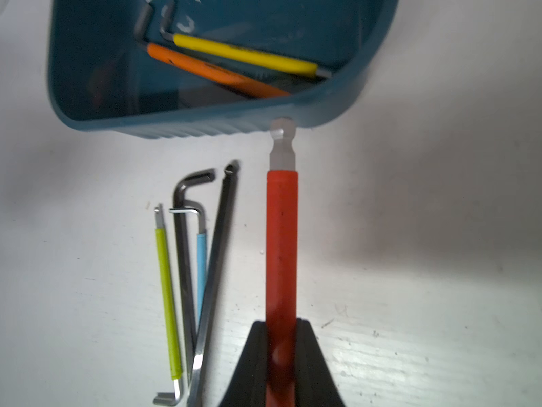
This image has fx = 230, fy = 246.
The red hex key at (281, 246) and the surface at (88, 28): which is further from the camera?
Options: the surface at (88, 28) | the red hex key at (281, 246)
the surface at (88, 28)
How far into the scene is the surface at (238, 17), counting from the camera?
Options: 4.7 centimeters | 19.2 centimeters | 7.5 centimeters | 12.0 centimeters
19.2 centimeters
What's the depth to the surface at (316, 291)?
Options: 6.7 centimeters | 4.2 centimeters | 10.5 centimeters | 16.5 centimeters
16.5 centimeters
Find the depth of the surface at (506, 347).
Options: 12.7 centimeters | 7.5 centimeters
12.7 centimeters
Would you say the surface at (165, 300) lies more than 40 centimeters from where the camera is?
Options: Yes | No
No
